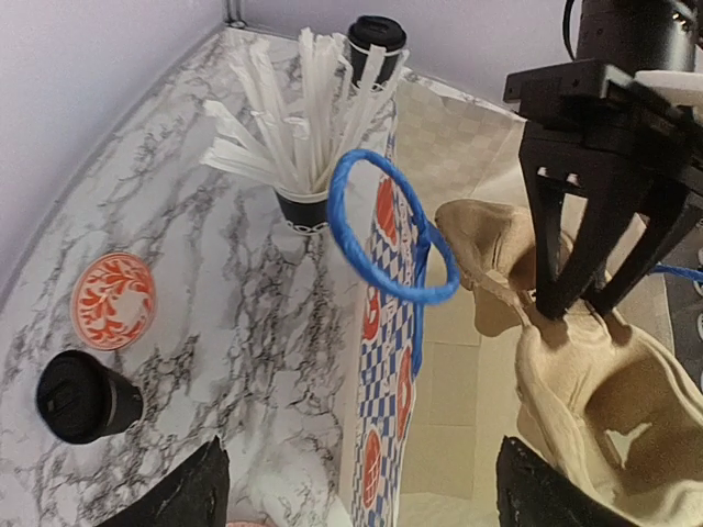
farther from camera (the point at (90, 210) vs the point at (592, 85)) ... the point at (90, 210)
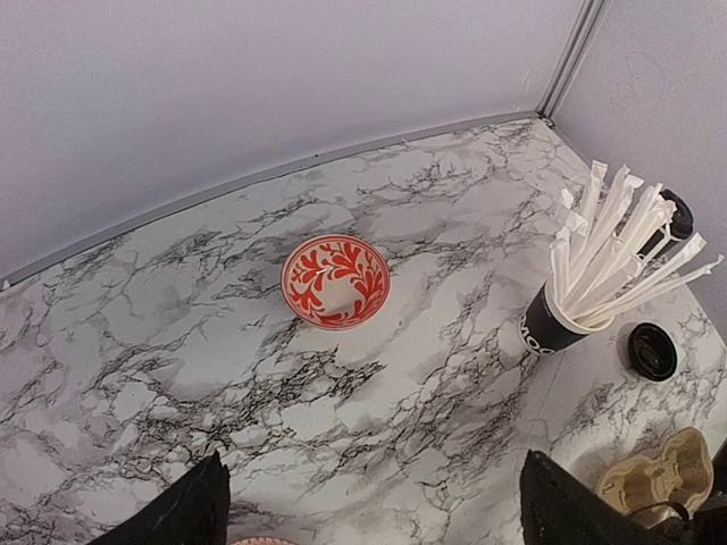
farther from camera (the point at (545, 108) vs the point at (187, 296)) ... the point at (545, 108)
